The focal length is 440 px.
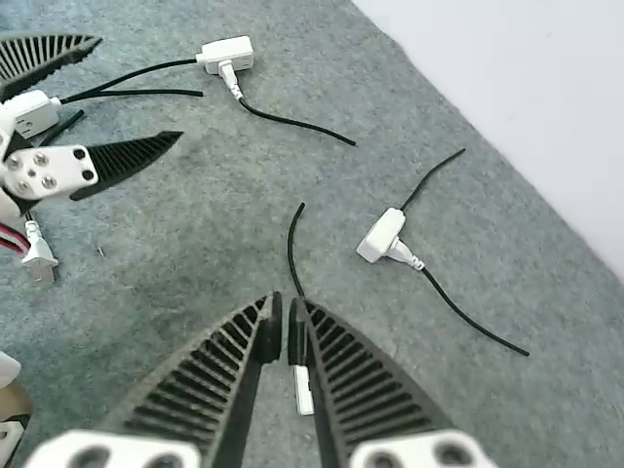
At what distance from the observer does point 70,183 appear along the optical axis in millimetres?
204

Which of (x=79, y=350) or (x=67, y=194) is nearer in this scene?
(x=67, y=194)

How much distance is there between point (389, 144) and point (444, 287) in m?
0.162

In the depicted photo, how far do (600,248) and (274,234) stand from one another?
0.349 metres

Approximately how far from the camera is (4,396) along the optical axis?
284 millimetres

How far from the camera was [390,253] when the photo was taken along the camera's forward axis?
15.83 inches

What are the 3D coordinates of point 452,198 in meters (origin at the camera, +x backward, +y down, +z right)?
(-0.462, -0.038, 0.138)

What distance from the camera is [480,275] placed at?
43.2cm

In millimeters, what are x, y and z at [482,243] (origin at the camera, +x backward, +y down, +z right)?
(-448, 8, 163)

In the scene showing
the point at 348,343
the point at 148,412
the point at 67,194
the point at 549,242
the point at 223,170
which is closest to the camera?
the point at 148,412

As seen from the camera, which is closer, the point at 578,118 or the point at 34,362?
the point at 34,362

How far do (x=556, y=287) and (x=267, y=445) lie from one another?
31.9 centimetres

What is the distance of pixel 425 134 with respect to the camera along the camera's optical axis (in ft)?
1.603

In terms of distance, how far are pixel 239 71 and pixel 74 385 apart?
32.9 cm

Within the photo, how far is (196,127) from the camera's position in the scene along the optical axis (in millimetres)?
425

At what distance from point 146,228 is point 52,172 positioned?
17.7 cm

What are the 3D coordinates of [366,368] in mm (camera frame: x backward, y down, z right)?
(-100, 30, 10)

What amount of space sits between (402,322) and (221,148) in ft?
0.768

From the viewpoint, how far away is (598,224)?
461 millimetres

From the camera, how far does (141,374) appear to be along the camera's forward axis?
32.9 centimetres

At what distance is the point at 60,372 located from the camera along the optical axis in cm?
31.7

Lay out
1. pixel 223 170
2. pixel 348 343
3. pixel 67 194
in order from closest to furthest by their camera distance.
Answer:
pixel 348 343 < pixel 67 194 < pixel 223 170

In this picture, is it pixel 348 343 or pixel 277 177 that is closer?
pixel 348 343
